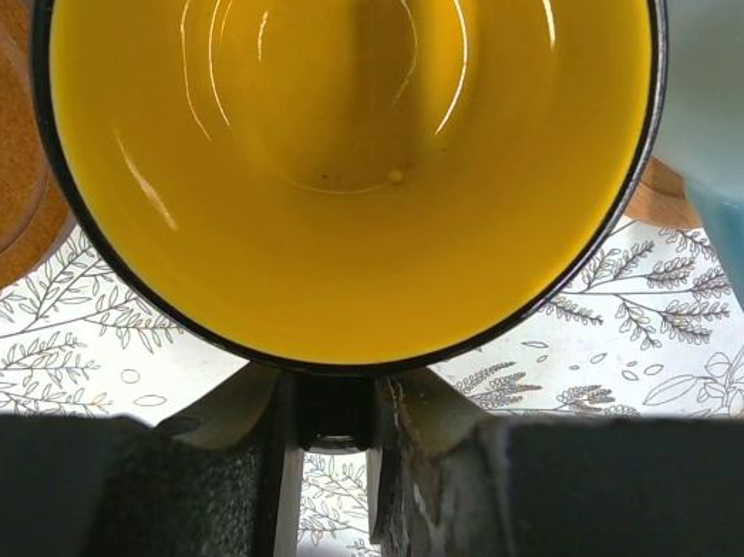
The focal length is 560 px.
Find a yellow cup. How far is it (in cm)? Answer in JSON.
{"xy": [349, 121], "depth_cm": 14.4}
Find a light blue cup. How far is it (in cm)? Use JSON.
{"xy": [733, 64], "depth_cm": 10.9}
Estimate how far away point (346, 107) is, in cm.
14.4
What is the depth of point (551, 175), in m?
0.096
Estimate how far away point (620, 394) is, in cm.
20.0
